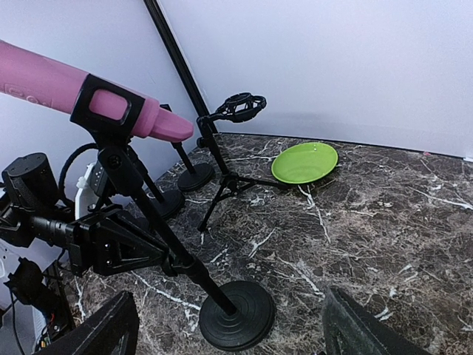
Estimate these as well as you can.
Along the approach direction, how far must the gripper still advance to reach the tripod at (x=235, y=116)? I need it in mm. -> 386 millimetres.
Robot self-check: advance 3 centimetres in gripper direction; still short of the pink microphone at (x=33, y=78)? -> Yes.
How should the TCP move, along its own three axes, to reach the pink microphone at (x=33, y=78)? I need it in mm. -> 129 millimetres left, 93 millimetres up, 75 millimetres forward.
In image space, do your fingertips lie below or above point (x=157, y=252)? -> Below.
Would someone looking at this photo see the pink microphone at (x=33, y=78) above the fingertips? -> Yes.
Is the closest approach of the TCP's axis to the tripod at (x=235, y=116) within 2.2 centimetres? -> Yes.
